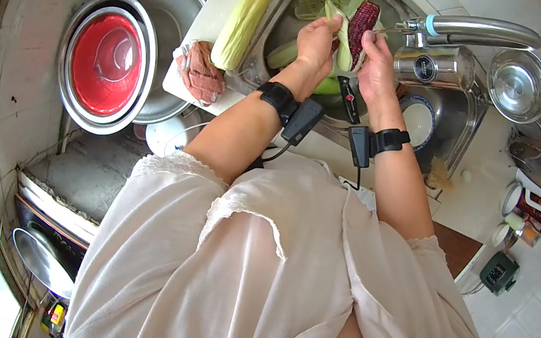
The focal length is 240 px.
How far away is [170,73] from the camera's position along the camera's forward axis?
0.426 metres

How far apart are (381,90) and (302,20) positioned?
32.9 cm

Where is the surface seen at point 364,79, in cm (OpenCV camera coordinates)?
(16.9, -16.1, 39.0)

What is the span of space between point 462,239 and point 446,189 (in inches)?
31.77

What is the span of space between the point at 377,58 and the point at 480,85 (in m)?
0.488

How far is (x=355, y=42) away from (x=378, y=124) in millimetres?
158

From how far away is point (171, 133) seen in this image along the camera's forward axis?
0.919 metres

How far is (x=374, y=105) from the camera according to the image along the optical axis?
1.243 feet

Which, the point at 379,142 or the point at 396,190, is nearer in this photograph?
the point at 396,190

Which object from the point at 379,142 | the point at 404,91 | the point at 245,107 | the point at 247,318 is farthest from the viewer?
the point at 404,91

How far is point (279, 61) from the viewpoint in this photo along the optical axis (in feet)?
1.760

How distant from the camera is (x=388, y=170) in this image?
0.344 metres

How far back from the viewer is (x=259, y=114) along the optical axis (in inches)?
12.85

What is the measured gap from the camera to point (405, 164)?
0.334m

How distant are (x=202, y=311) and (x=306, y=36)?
393 millimetres

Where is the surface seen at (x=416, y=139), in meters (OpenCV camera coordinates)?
(0.457, -0.086, 0.649)

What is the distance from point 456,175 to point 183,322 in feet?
2.731

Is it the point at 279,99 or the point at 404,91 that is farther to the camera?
the point at 404,91

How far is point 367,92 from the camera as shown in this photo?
1.268 feet

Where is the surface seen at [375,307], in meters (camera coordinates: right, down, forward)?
(0.077, 0.110, 0.151)

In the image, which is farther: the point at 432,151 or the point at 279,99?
the point at 432,151

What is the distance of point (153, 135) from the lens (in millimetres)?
951

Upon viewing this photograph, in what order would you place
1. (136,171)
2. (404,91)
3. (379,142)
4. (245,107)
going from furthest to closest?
(404,91), (379,142), (245,107), (136,171)
